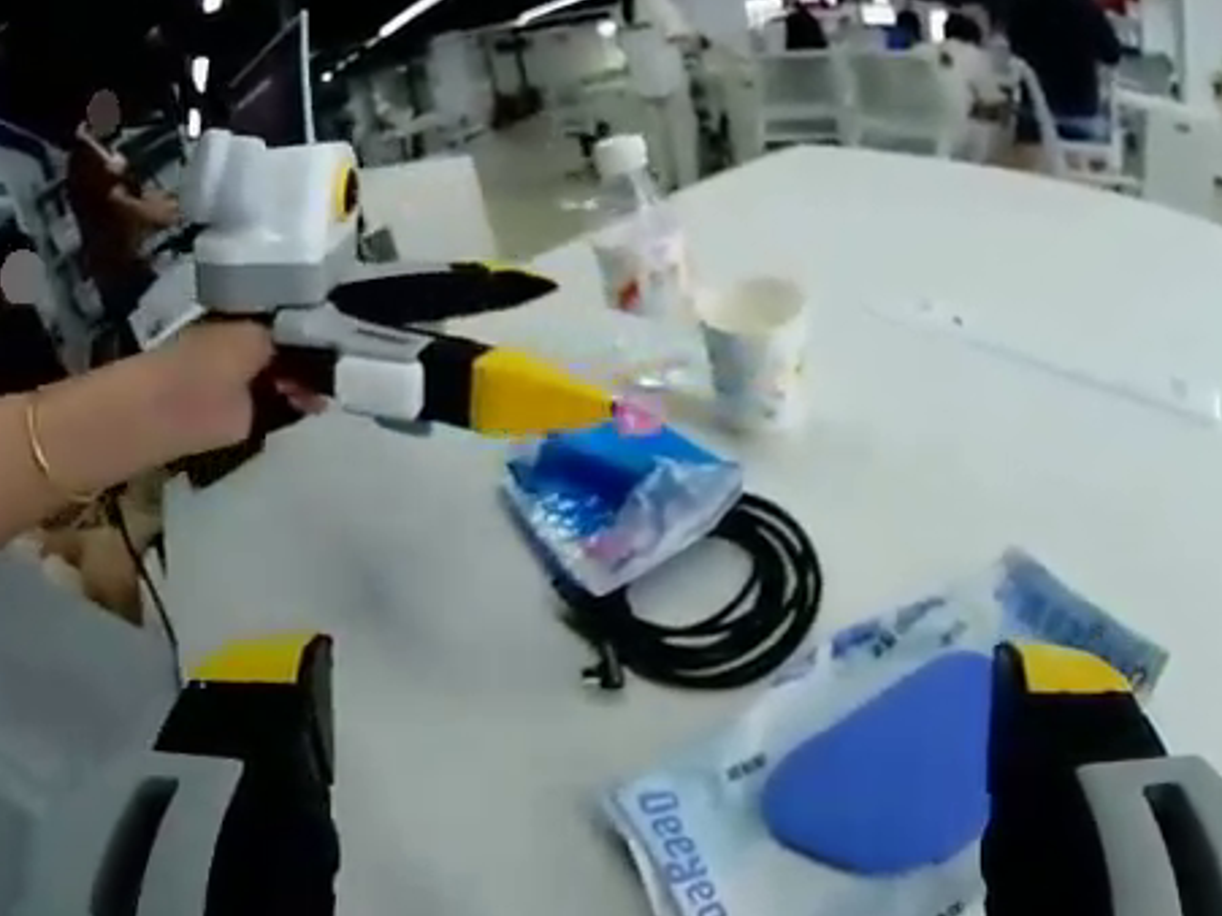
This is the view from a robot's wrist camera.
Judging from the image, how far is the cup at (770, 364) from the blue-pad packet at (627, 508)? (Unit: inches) About 4.8in
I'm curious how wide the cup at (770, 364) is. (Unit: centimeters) About 5.4cm
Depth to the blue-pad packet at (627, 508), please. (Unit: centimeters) About 25.1cm
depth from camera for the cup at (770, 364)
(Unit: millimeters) About 316mm
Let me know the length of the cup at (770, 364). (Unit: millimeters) About 96mm
